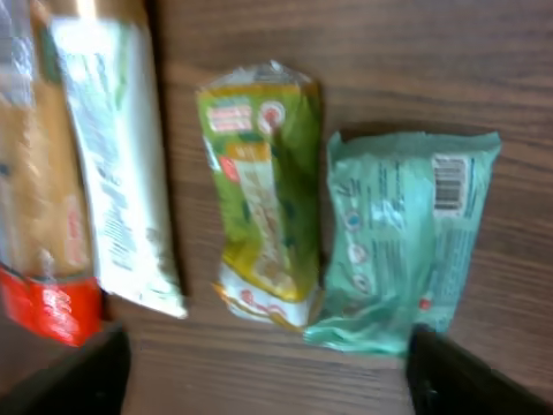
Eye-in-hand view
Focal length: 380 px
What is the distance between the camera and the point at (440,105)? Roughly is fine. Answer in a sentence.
It's roughly 7 inches from the lens.
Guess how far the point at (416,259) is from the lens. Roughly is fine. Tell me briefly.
Estimated at 7 inches.
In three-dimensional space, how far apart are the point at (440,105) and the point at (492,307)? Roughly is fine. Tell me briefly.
Close to 5 inches.
